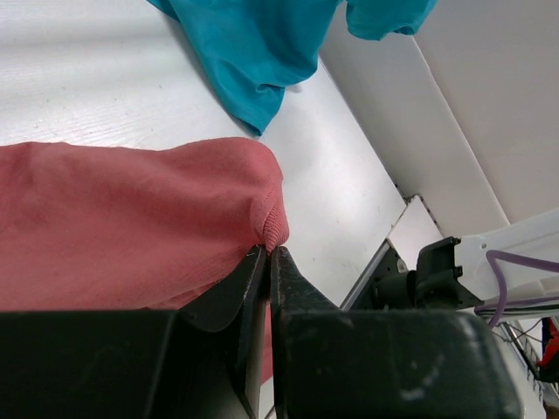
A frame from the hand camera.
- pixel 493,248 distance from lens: 365 millimeters.
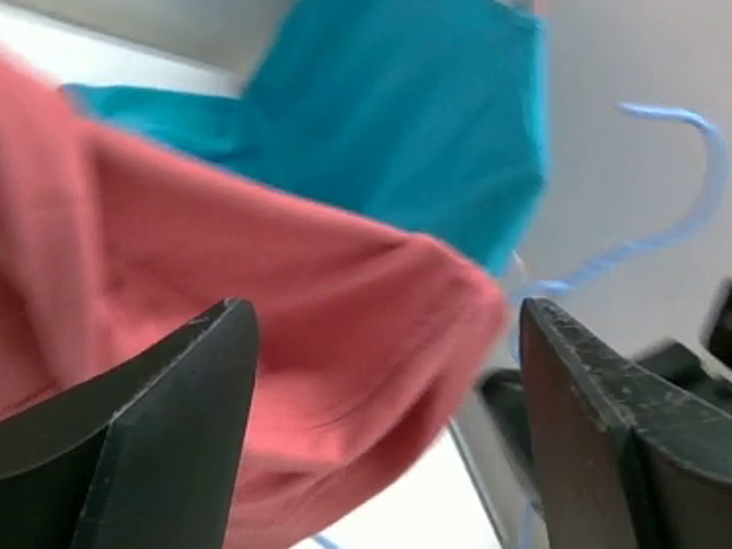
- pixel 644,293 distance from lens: 791 millimeters.
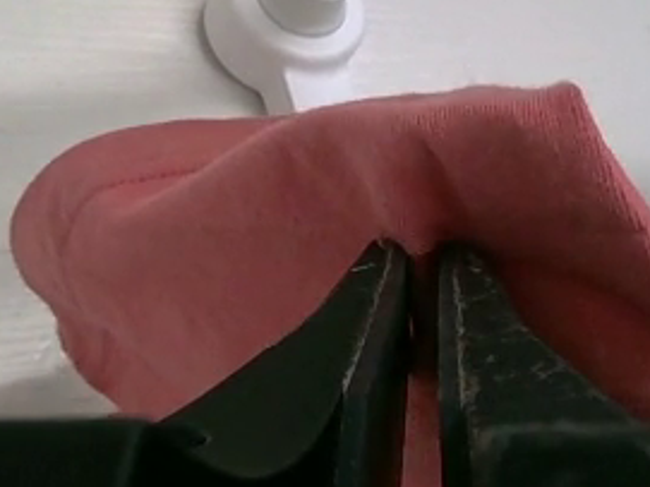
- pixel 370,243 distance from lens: 150 millimeters.
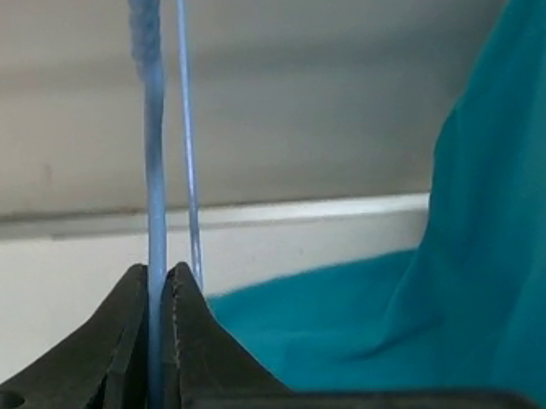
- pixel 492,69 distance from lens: 478 millimeters.
